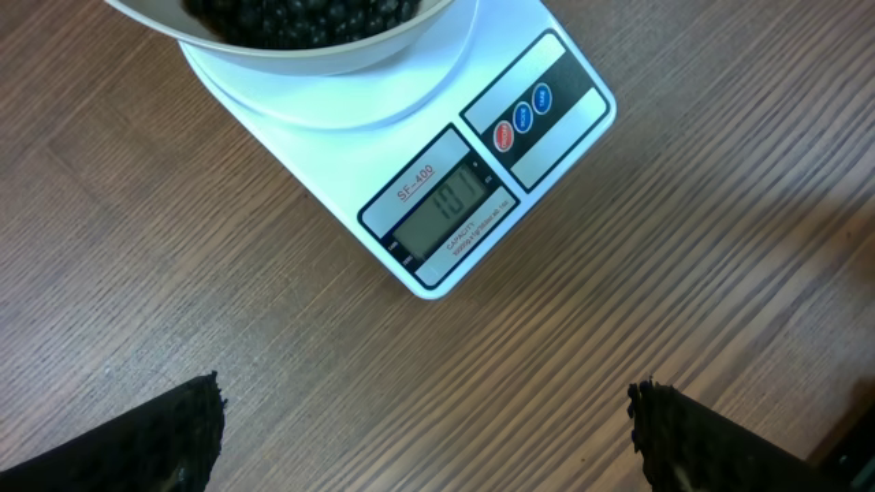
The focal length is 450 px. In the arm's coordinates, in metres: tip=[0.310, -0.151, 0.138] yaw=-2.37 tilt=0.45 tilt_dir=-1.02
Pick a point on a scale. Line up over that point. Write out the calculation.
Scale: pixel (429, 141)
Going straight down, the gripper lands at: (408, 303)
Offset right in the picture ≈ 0.009 m
Offset up in the picture ≈ 0.084 m
Picture right, in the arm's axes = (cos(yaw), sin(yaw)) = (cos(-2.37), sin(-2.37)) = (-0.717, -0.697)
Picture up, in the arm's axes = (-sin(yaw), cos(yaw)) = (0.697, -0.717)
Move = offset right · picture right + offset up · picture up = 0.009 · (-0.717, -0.697) + 0.084 · (0.697, -0.717) = (0.052, -0.067) m
Goal = tip + move = (0.310, -0.151) + (0.052, -0.067) = (0.362, -0.218) m
Length of the move = √(0.052² + (-0.067)²) = 0.085 m
Lined up already (within 0.02 m)? 0.085 ≥ 0.02, so no
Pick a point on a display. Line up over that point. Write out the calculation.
Display: pixel (445, 207)
Going straight down, the gripper lands at: (408, 303)
Offset right in the picture ≈ 0.018 m
Offset up in the picture ≈ 0.053 m
Picture right, in the arm's axes = (cos(yaw), sin(yaw)) = (cos(-2.37), sin(-2.37)) = (-0.717, -0.697)
Picture up, in the arm's axes = (-sin(yaw), cos(yaw)) = (0.697, -0.717)
Move = offset right · picture right + offset up · picture up = 0.018 · (-0.717, -0.697) + 0.053 · (0.697, -0.717) = (0.024, -0.051) m
Goal = tip + move = (0.310, -0.151) + (0.024, -0.051) = (0.334, -0.202) m
Length of the move = √(0.024² + (-0.051)²) = 0.056 m
Lined up already (within 0.02 m)? 0.056 ≥ 0.02, so no
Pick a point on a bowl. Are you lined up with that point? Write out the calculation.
Bowl: pixel (360, 49)
Going straight down, the gripper lands at: (408, 303)
Offset right in the picture ≈ -0.020 m
Offset up in the picture ≈ 0.094 m
Picture right, in the arm's axes = (cos(yaw), sin(yaw)) = (cos(-2.37), sin(-2.37)) = (-0.717, -0.697)
Picture up, in the arm's axes = (-sin(yaw), cos(yaw)) = (0.697, -0.717)
Move = offset right · picture right + offset up · picture up = -0.020 · (-0.717, -0.697) + 0.094 · (0.697, -0.717) = (0.080, -0.053) m
Goal = tip + move = (0.310, -0.151) + (0.080, -0.053) = (0.390, -0.204) m
Length of the move = √(0.080² + (-0.053)²) = 0.096 m
Lined up (within 0.02 m)? 0.096 ≥ 0.02, so no
